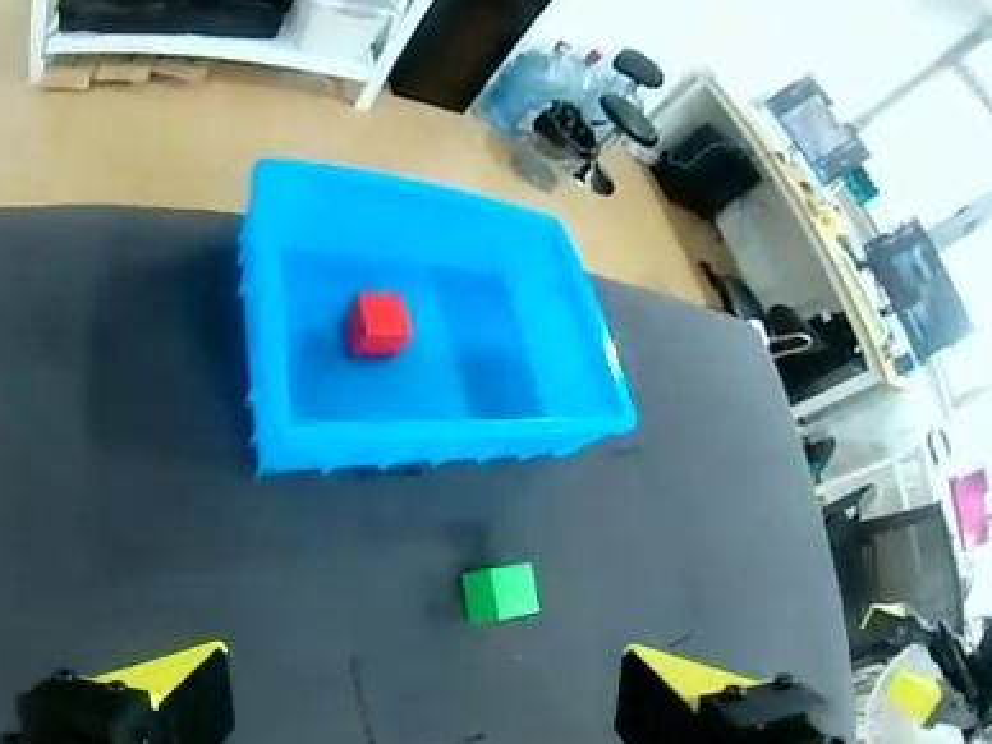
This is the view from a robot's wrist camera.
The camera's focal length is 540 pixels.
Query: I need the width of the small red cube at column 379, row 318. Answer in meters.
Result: Maybe 0.037 m.
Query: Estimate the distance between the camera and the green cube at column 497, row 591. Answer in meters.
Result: The green cube at column 497, row 591 sits about 0.281 m away.
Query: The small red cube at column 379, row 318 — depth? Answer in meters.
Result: About 0.299 m.
